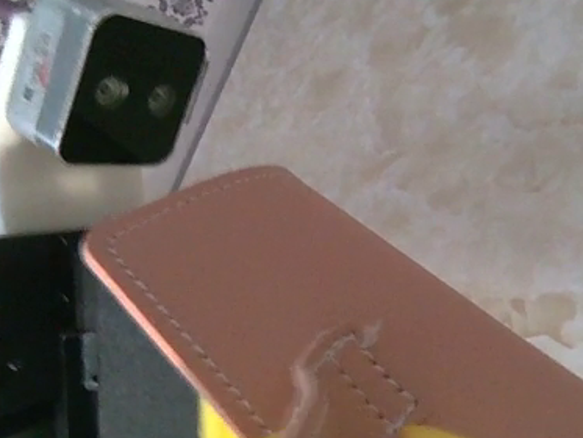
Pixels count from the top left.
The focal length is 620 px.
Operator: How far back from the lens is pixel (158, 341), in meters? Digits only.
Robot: 0.114
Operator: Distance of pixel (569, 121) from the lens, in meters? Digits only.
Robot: 0.343
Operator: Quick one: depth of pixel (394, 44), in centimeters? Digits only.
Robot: 51.3
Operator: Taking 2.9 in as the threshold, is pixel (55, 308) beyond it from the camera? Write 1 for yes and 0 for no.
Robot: 1
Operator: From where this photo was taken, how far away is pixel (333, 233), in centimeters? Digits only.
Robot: 13.8
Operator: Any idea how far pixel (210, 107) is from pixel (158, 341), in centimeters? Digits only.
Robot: 69.2
